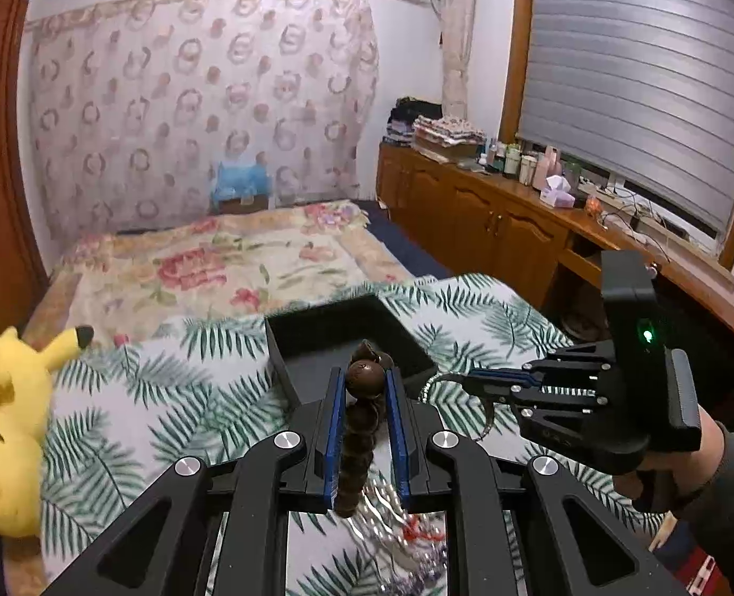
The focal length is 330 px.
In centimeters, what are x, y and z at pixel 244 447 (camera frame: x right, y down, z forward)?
(-11.1, 13.5, 25.8)

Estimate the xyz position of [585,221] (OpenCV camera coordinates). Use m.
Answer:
(0.933, -0.323, 1.139)

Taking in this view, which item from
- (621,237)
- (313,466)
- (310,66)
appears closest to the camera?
(313,466)

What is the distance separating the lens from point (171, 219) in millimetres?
1783

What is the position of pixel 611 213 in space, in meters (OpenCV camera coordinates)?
(1.168, -0.403, 1.202)

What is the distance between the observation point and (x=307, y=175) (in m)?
2.057

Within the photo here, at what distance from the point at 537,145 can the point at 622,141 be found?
1.915 feet

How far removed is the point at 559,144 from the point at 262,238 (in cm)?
164.3

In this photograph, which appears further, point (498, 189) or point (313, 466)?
point (498, 189)

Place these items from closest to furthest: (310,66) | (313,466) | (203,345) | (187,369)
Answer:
(313,466), (187,369), (203,345), (310,66)

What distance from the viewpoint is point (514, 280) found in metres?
1.440

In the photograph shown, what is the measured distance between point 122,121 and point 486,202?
210.1 cm

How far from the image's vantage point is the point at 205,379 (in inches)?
12.30

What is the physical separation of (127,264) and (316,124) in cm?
147.4

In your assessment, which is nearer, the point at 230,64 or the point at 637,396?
the point at 637,396

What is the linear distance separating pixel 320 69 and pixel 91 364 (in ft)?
6.808

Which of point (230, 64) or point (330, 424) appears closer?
point (330, 424)

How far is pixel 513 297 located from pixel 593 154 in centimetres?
145.3

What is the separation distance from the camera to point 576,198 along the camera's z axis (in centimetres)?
130.8

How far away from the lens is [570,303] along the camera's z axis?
143.2 cm

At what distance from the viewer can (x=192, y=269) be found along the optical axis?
100.9 centimetres

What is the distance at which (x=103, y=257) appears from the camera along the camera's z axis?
959 millimetres

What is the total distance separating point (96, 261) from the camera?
3.041 ft
